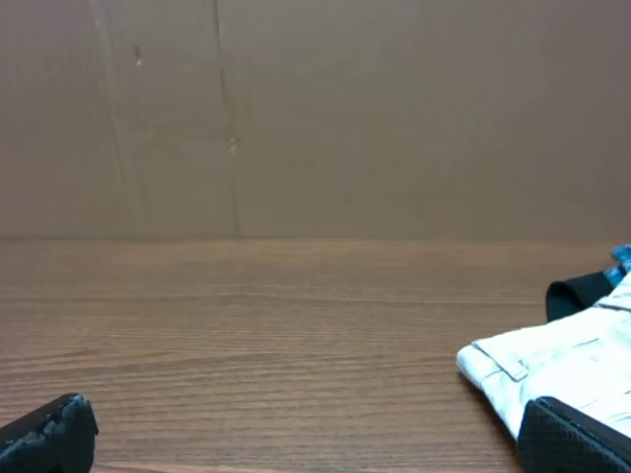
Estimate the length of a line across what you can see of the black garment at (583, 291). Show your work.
Actual size ≈ 6.6 cm
Edges: (546, 303), (609, 284)
Size in the image = sqrt((609 - 546)^2 + (303 - 284)^2) = 66 px
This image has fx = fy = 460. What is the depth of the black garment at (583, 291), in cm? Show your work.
Distance = focal length * actual size / size in the image = 460 * 6.6 / 66 = 46.0 cm
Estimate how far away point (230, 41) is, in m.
0.534
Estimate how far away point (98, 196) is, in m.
0.629
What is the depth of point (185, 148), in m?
0.592
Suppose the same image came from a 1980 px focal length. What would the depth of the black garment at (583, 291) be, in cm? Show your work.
Distance = focal length * actual size / size in the image = 1980 * 6.6 / 66 = 198.0 cm
